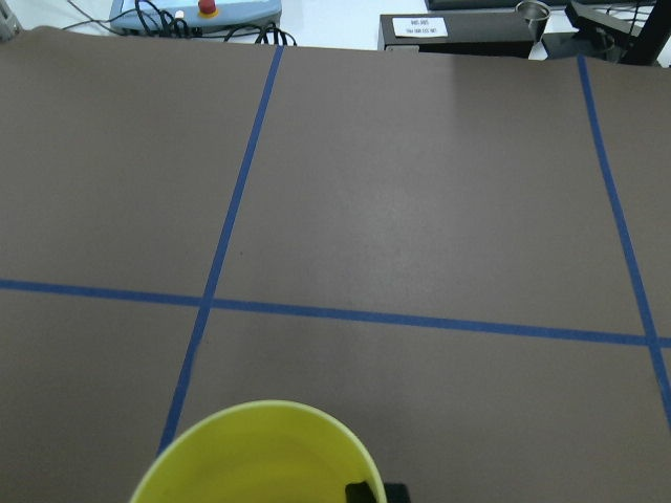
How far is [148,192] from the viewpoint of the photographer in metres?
0.52

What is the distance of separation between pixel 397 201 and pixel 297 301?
0.513 feet

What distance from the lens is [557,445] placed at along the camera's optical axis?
385mm

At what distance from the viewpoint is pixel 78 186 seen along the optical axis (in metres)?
0.52

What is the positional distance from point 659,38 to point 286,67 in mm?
515

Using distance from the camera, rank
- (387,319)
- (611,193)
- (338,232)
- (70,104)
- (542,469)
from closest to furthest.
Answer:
(542,469), (387,319), (338,232), (611,193), (70,104)

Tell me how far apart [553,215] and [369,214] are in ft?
0.63

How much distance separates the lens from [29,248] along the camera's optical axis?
480mm

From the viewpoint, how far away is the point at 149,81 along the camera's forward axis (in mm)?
616

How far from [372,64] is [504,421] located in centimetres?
46.5

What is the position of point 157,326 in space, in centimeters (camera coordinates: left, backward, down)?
(16.1, -43.7, 6.9)

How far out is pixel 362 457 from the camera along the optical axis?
0.15 m

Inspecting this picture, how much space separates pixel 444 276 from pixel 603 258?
0.16 metres

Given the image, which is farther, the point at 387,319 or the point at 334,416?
the point at 387,319

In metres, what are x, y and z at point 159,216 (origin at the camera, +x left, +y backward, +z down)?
(0.183, -0.503, -0.035)

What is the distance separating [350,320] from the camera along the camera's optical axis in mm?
442

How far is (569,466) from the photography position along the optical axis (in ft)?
1.24

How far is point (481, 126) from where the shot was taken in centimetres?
57.8

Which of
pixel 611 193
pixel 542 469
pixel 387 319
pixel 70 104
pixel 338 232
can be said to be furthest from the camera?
pixel 70 104

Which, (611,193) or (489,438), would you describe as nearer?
(489,438)

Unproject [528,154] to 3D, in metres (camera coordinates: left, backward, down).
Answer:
(-0.221, -0.554, -0.109)

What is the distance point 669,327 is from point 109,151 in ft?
1.98

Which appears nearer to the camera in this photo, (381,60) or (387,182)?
(387,182)
